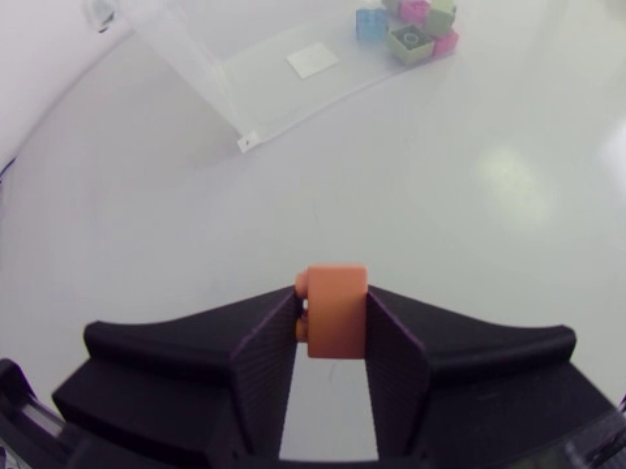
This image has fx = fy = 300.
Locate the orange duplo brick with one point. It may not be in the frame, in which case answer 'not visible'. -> column 331, row 309
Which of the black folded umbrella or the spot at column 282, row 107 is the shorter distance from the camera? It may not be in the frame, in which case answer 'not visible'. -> not visible
